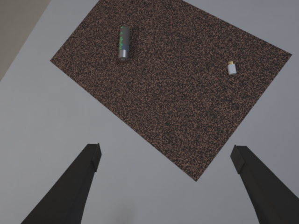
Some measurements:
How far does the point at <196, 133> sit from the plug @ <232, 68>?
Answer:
approximately 132 millimetres
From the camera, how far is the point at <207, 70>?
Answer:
approximately 336 millimetres
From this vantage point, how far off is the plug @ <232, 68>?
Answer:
approximately 320 millimetres
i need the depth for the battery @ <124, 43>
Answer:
approximately 361 millimetres
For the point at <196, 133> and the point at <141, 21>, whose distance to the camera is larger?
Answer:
the point at <141, 21>
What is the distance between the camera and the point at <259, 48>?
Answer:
approximately 324 millimetres
